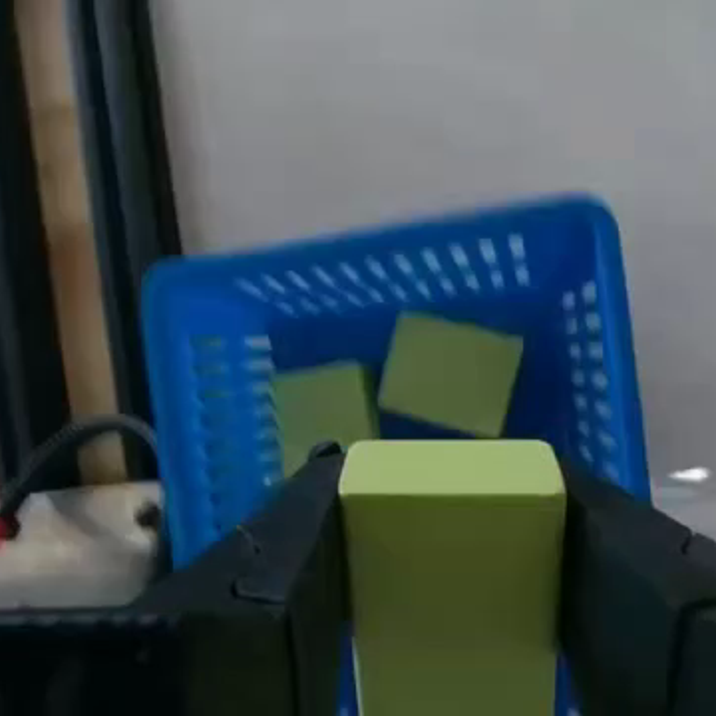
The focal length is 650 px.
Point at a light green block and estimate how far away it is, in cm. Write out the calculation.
Location: (456, 500)
Edges: (351, 578), (559, 578)
Apparent size = 559 - 351 = 208 px
Real size ≈ 2.7 cm
Depth = focal length × real size / apparent size = 650 × 2.7 / 208 = 8.4 cm
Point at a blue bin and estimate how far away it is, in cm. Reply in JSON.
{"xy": [510, 269], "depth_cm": 16.4}
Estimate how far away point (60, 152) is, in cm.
22.8
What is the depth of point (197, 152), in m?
0.21
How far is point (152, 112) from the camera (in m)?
0.21
